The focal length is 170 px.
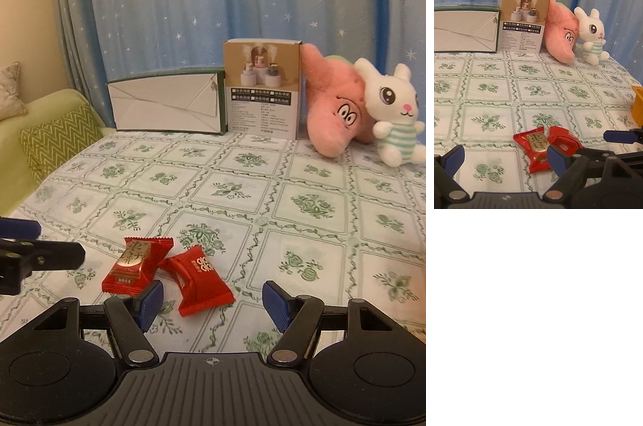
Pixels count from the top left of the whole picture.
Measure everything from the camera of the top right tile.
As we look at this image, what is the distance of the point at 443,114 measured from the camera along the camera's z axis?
0.779ft

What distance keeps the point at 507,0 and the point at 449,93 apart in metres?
0.286

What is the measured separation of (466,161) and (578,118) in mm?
214

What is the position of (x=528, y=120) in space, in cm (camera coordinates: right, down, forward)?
(-1.7, 2.6, 27.9)

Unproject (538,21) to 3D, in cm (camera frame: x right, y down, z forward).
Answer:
(0.9, -23.4, 42.9)

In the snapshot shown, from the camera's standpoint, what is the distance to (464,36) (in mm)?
378

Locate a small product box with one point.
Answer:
(522, 20)

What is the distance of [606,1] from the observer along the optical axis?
581 millimetres

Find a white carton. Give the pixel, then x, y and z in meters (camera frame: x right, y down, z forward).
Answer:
[450,31], at (-0.220, -0.194, 0.357)

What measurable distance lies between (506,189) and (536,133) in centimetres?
8.5

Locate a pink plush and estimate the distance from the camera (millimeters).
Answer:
(561, 36), 467 millimeters

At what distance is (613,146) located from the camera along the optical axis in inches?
11.01

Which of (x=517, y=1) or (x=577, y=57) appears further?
(x=577, y=57)

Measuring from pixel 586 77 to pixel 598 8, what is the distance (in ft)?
1.318

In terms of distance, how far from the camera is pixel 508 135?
9.64 inches

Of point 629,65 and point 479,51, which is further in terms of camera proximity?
point 629,65

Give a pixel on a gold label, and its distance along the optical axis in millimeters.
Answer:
(536, 149), 205 millimeters

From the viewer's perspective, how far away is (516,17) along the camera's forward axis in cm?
40.4

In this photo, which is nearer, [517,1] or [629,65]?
[517,1]

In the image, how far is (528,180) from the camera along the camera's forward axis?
199 millimetres

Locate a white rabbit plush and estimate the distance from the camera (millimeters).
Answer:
(592, 34), 467 millimeters

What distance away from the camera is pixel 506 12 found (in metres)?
0.389
